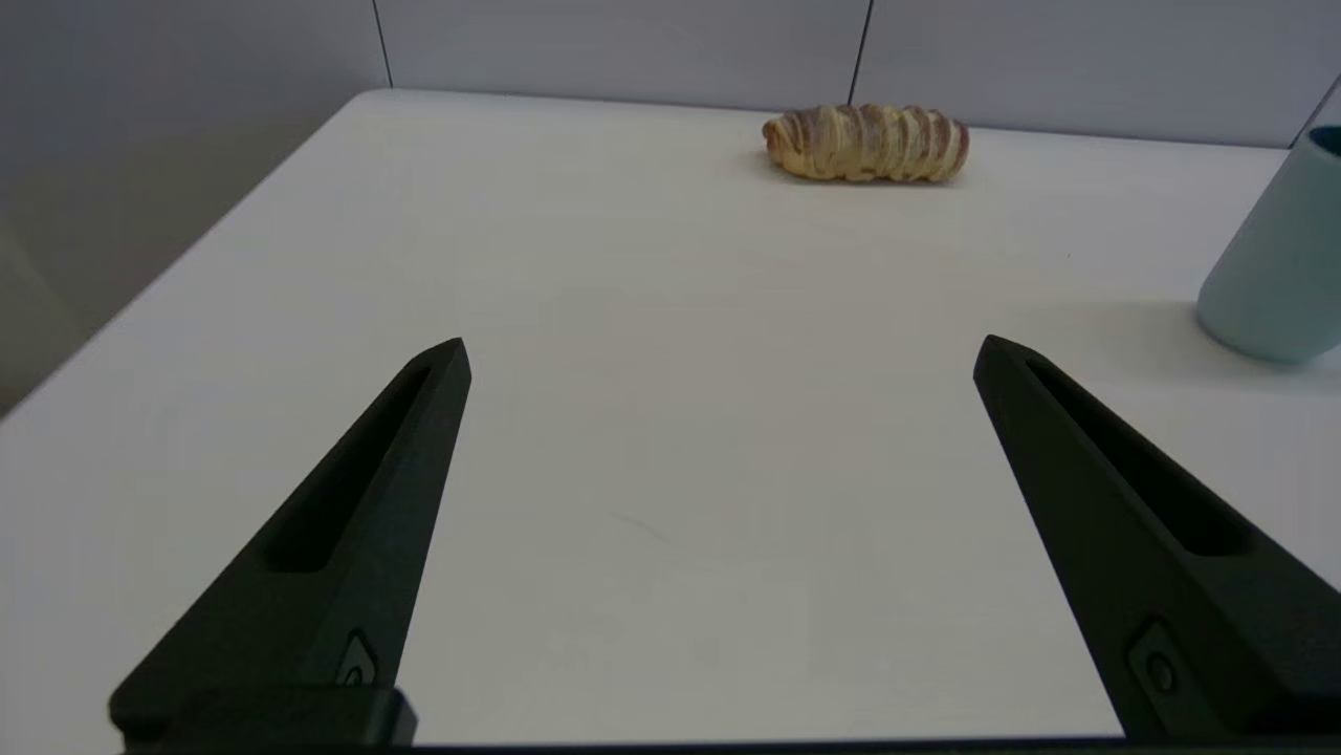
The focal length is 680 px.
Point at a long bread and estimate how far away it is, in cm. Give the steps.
Pixel: (867, 143)
Opposite edges: (766, 143), (969, 143)
Apparent size = 969 - 766 = 203 px
Real size ~ 14.8 cm
Distance = focal length * real size / apparent size = 680 * 14.8 / 203 = 49.6 cm
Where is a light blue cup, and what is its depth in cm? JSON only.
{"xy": [1274, 267], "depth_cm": 33.7}
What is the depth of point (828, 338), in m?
0.356
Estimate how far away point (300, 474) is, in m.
0.269
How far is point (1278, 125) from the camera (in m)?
0.603
